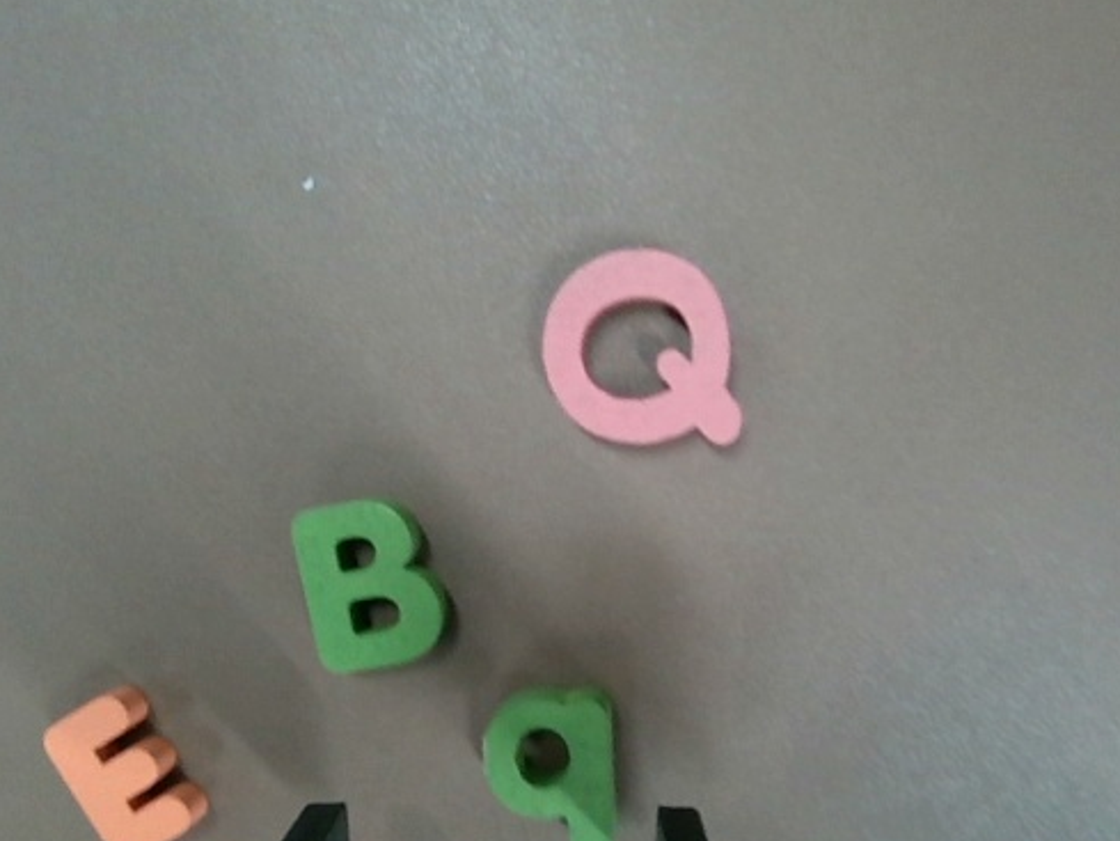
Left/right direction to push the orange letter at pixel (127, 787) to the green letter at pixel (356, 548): right.
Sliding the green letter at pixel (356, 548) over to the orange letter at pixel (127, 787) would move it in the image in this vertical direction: down.
